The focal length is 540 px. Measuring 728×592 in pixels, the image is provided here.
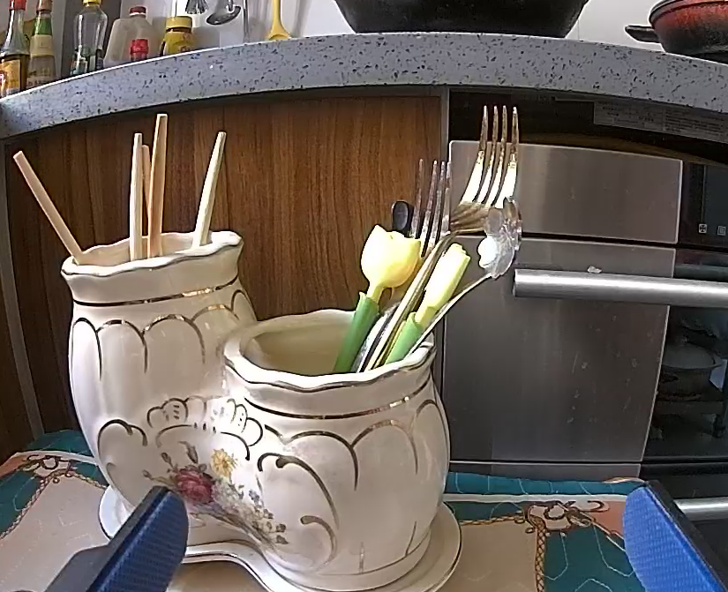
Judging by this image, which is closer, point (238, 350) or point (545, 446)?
point (238, 350)

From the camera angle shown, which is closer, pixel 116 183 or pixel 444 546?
pixel 444 546

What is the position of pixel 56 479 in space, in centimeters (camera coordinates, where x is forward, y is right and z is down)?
(29.4, -20.0, 11.2)

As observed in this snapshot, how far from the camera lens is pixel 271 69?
40.3 centimetres

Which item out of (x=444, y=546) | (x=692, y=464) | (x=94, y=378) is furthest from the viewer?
(x=692, y=464)

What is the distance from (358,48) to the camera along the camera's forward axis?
0.389 metres

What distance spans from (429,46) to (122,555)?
0.390 metres

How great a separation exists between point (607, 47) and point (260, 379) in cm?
35.8

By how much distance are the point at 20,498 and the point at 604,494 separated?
0.355 meters

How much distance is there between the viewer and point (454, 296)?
193mm

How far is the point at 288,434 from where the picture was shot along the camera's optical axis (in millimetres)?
178

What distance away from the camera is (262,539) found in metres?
0.196

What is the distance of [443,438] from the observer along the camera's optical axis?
203 millimetres

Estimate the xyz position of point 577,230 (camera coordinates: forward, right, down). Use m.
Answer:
(0.420, 0.174, -0.056)

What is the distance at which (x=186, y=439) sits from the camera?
200 millimetres

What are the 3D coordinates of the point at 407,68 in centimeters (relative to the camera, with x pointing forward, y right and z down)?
(38.7, 3.1, -17.4)

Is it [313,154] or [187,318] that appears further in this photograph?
[313,154]

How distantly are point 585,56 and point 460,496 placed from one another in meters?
0.327

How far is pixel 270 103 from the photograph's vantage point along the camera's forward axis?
43.8 cm

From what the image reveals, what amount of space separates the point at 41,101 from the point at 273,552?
0.474 metres

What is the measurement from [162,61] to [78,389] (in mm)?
322

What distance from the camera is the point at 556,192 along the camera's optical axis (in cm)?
41.7

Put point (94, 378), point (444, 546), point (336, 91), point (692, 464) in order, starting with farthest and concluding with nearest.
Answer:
point (692, 464) > point (336, 91) > point (444, 546) > point (94, 378)
